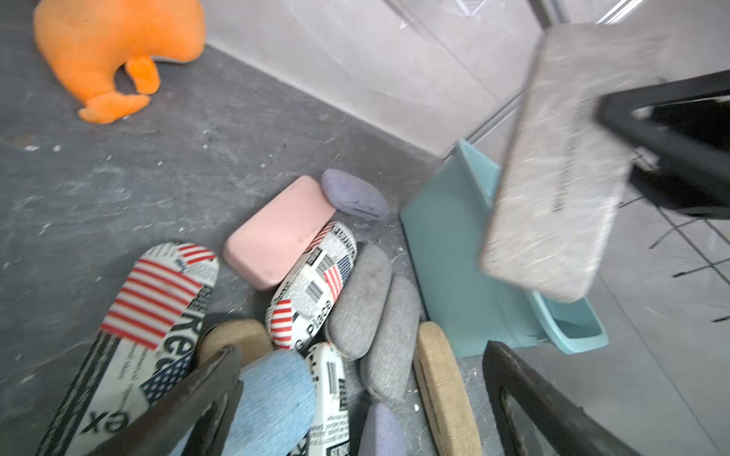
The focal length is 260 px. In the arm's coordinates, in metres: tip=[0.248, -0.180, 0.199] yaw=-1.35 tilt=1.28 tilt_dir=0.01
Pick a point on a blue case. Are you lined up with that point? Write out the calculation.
Blue case: at (273, 399)
Where the gripper would land, going straight down: (255, 407)
Error right in the picture: about 0.011 m
Error up in the picture: about 0.006 m
Picture right, in the arm's axes = (cos(yaw), sin(yaw)) = (cos(-1.35), sin(-1.35)) = (0.219, -0.976)
Picture up, in the arm's axes = (-sin(yaw), cos(yaw)) = (0.976, 0.219)
Move = error right * picture right + error up * picture up = 0.011 * (0.219, -0.976) + 0.006 * (0.976, 0.219) = (0.008, -0.009) m
Goal = tip + move = (0.248, -0.180) + (0.008, -0.009) = (0.256, -0.189) m
Length of the move = sqrt(0.008^2 + (-0.009)^2) = 0.012 m
Lined up (within 0.02 m)? 0.012 < 0.02, so yes
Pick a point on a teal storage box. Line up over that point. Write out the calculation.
Teal storage box: at (454, 252)
Where the gripper would land, going straight down: (255, 407)
Error right in the picture: about 0.239 m
Error up in the picture: about 0.203 m
Picture right, in the arm's axes = (cos(yaw), sin(yaw)) = (cos(-1.35), sin(-1.35)) = (0.219, -0.976)
Picture up, in the arm's axes = (-sin(yaw), cos(yaw)) = (0.976, 0.219)
Move = error right * picture right + error up * picture up = 0.239 * (0.219, -0.976) + 0.203 * (0.976, 0.219) = (0.250, -0.189) m
Goal = tip + move = (0.248, -0.180) + (0.250, -0.189) = (0.498, -0.369) m
Length of the move = sqrt(0.250^2 + (-0.189)^2) = 0.313 m
Already lined up (within 0.02 m)? 0.313 >= 0.02, so no
